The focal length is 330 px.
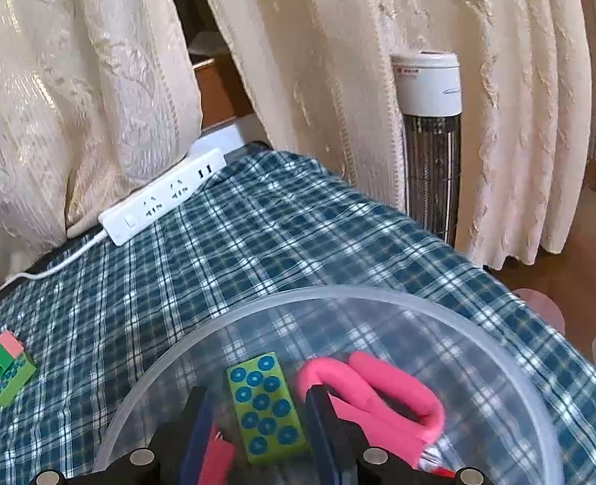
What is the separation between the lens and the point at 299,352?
194 millimetres

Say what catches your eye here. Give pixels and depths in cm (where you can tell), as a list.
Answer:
- clear round bowl [480, 414]
- green brick [267, 408]: 15.1 cm
- white power strip [164, 198]: 40.0 cm
- tower fan [428, 147]: 49.9 cm

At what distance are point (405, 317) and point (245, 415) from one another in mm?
113

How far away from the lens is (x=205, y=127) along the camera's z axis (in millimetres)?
492

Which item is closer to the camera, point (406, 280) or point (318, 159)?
point (406, 280)

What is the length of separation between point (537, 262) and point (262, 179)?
1269 millimetres

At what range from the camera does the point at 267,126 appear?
1.607ft

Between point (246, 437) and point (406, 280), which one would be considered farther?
point (406, 280)

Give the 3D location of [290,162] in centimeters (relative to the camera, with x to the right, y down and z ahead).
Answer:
(-0.8, -10.7, 42.7)

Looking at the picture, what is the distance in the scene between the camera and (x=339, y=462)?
6.7 cm

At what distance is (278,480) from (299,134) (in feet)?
1.623

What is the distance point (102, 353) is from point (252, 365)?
14.9 cm

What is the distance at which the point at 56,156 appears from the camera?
350 millimetres

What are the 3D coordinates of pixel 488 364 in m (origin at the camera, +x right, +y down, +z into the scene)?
(0.095, 0.053, 0.132)

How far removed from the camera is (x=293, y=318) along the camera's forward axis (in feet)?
0.639

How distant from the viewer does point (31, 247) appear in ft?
1.269

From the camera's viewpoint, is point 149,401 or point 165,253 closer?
point 149,401

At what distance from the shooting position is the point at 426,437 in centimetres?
11.8
